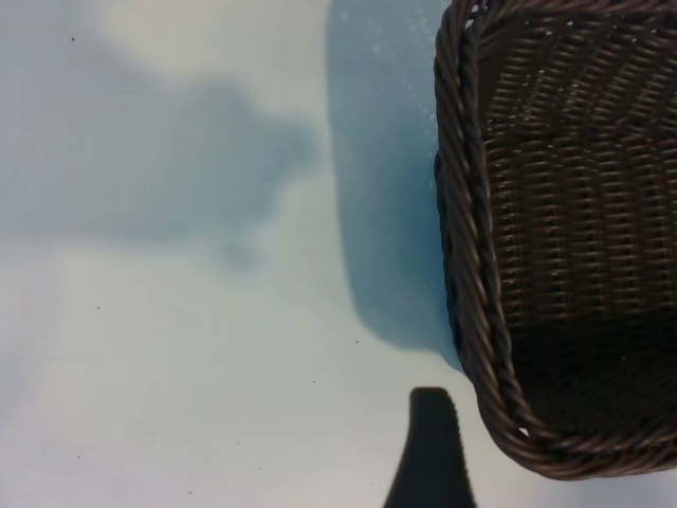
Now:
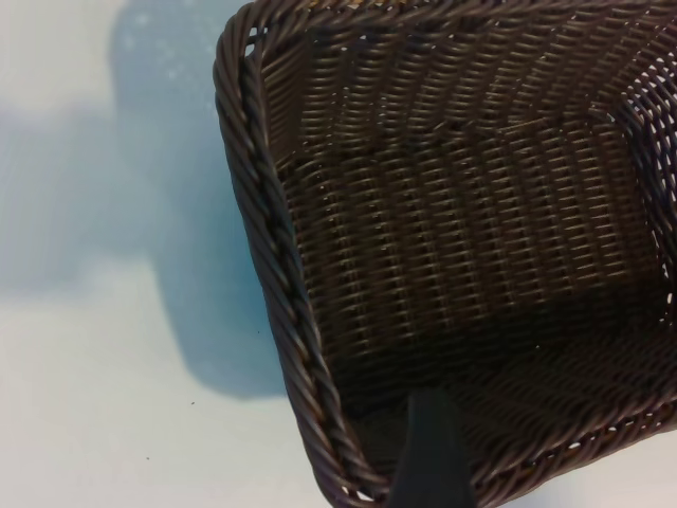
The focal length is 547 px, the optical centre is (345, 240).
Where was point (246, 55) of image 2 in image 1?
[466, 28]
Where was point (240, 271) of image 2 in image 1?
[412, 232]
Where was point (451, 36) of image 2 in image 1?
[653, 31]
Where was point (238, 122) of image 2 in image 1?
[453, 84]
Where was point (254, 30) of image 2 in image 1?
[476, 7]
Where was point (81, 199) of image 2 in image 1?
[291, 151]
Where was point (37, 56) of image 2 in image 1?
[270, 29]
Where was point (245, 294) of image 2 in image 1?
[414, 254]
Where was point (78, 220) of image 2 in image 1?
[286, 169]
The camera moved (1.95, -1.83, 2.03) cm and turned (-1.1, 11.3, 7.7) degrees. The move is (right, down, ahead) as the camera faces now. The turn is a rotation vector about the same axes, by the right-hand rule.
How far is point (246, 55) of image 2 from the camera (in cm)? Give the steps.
Same point in image 1: (466, 28)
Lens distortion: small
With the camera's turn undone = (466, 28) rotated by (1.1, -11.3, -7.7) degrees = (327, 13)
Parallax in x = 327 - 246 = 81 px
Pixels from centre = 327 - 345 = -18 px
Depth = (focal length * move right - pixels from centre * move ahead) / parallax = (547 * 1.95 - (-18) * 2.03) / 81 = (1066.65 - (-36.54)) / 81 = 1103.19 / 81 = 13.6 cm
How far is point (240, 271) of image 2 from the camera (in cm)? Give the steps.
Same point in image 1: (412, 232)
Lens distortion: small
With the camera's turn undone = (412, 232) rotated by (1.1, -11.3, -7.7) degrees = (302, 220)
Parallax in x = 302 - 240 = 62 px
Pixels from centre = 302 - 345 = -43 px
Depth = (focal length * move right - pixels from centre * move ahead) / parallax = (547 * 1.95 - (-43) * 2.03) / 62 = (1066.65 - (-87.29)) / 62 = 1153.94 / 62 = 18.6 cm
